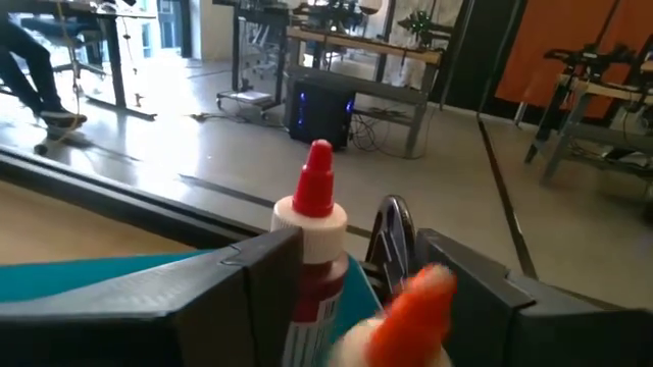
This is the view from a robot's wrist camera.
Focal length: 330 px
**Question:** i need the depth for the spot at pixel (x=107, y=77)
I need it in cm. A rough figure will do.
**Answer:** Somewhere near 316 cm.

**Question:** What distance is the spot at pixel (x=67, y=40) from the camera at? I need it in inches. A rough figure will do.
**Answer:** It's roughly 96 in from the lens.

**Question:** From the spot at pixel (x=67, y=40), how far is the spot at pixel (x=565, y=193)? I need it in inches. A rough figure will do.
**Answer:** Approximately 162 in.

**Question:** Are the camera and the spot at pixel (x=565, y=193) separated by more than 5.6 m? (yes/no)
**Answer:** No.

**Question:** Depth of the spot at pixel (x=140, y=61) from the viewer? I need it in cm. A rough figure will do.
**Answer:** Close to 411 cm.

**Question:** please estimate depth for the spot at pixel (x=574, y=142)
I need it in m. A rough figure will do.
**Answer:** I'd say 2.94 m.

